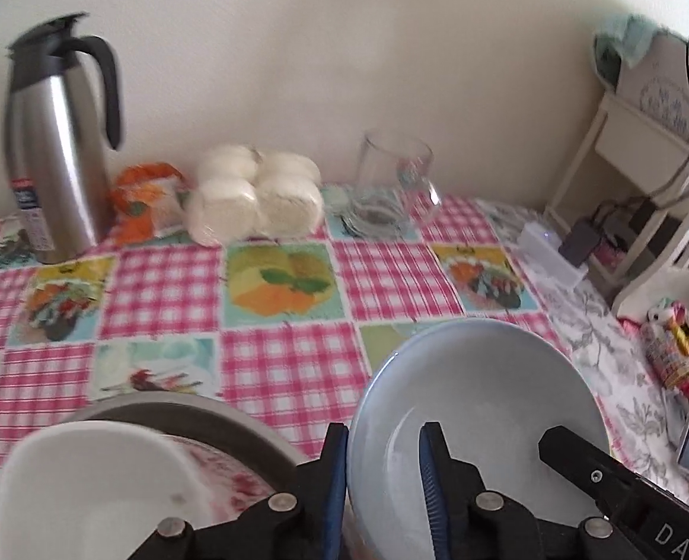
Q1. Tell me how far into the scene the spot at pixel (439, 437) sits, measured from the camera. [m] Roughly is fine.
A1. 0.10 metres

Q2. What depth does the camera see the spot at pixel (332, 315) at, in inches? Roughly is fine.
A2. 13 inches

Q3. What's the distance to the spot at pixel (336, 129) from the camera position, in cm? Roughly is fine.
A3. 50 centimetres

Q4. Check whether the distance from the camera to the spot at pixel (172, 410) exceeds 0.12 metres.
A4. yes

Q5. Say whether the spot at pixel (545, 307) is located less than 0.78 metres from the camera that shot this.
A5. yes

